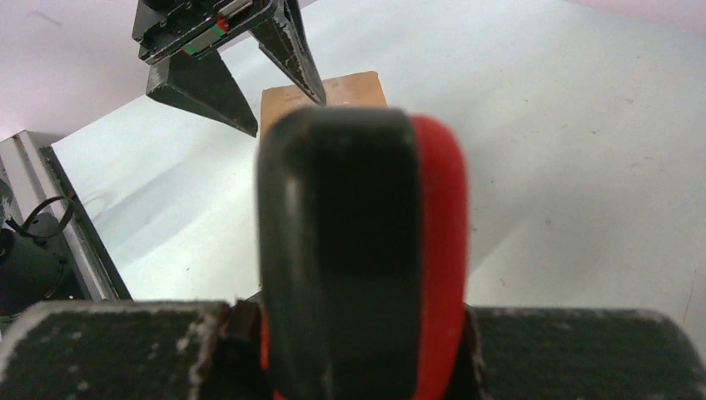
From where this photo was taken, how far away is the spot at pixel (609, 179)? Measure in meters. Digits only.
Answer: 0.347
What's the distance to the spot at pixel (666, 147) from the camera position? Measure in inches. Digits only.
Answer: 14.2
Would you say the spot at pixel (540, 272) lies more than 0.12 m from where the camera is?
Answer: yes
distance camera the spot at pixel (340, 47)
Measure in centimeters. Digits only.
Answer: 55.1
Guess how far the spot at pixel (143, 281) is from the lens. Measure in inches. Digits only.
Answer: 13.5
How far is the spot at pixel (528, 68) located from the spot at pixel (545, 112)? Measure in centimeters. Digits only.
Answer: 8.6
